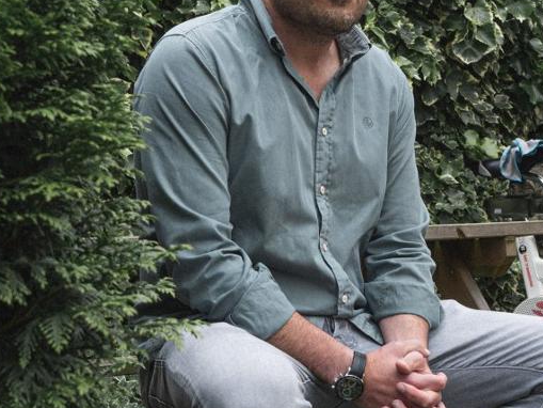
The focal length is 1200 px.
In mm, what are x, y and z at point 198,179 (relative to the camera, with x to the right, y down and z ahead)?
(-136, -44, 2256)

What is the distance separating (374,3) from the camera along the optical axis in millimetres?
5080

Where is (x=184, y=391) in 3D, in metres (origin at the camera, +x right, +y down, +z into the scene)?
(-0.15, 0.33, 2.09)

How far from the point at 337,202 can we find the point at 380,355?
1.30ft

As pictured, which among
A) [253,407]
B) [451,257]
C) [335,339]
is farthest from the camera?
[451,257]

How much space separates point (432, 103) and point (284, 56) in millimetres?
2860

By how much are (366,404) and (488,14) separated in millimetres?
3426

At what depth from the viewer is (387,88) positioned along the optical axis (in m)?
2.65

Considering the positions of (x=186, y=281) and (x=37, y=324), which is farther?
(x=186, y=281)

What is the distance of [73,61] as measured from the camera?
1.60 meters

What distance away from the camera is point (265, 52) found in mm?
2487

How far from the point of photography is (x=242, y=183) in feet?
7.89

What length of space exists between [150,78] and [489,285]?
11.5 feet

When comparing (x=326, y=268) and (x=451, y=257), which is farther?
(x=451, y=257)

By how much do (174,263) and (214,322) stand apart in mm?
148

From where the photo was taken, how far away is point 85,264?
157cm

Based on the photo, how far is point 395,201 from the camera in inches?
105

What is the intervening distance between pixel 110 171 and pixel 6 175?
20cm

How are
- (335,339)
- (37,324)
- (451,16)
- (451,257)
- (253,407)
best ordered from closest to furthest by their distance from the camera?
(37,324) < (253,407) < (335,339) < (451,257) < (451,16)

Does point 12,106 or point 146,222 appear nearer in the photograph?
point 12,106

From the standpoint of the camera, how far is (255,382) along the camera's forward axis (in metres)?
1.99

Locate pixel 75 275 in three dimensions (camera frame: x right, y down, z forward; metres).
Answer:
(-0.25, 0.09, 1.53)

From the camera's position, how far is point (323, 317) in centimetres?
247
